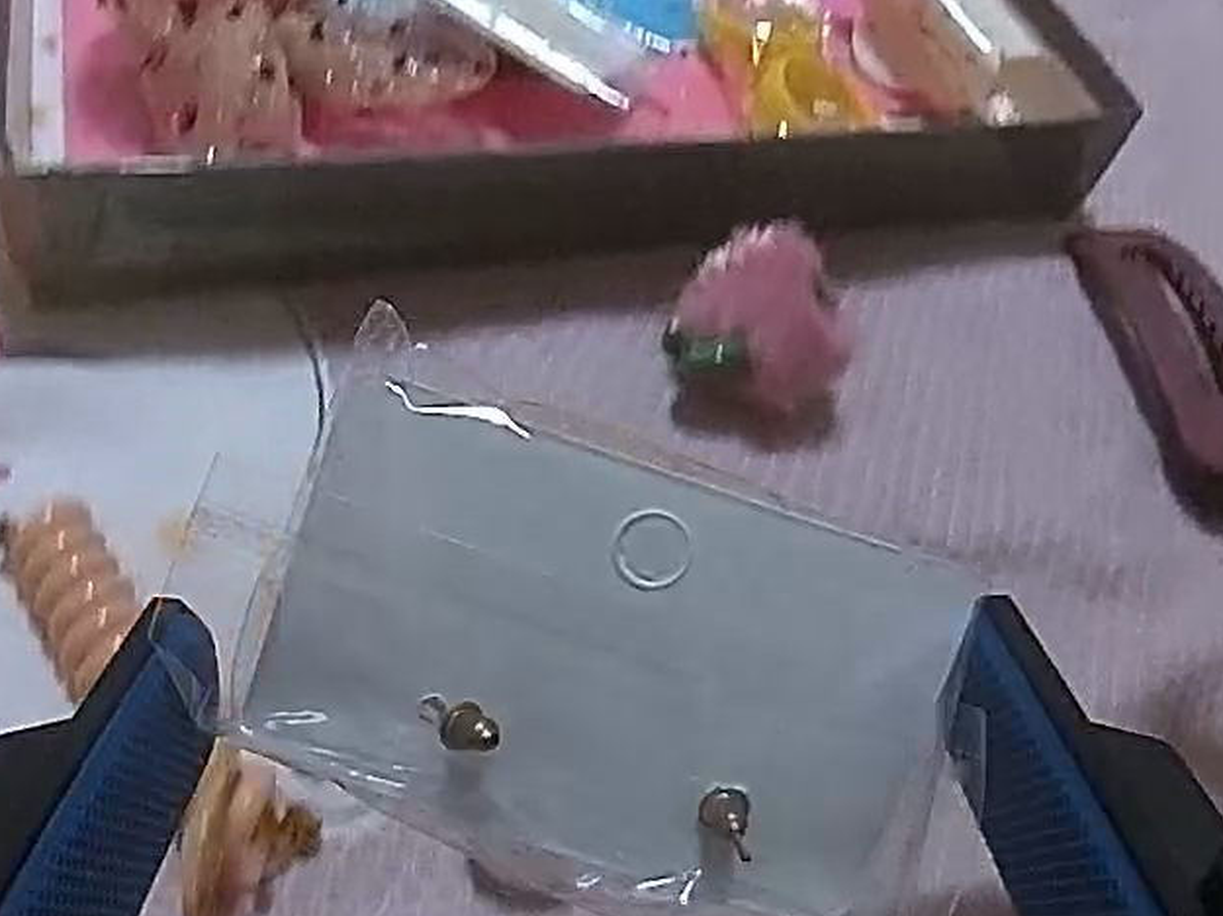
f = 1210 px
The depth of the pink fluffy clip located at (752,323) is 24.2 cm.
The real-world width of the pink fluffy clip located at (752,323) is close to 3.6 cm.
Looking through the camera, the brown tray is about 22.6 cm away.
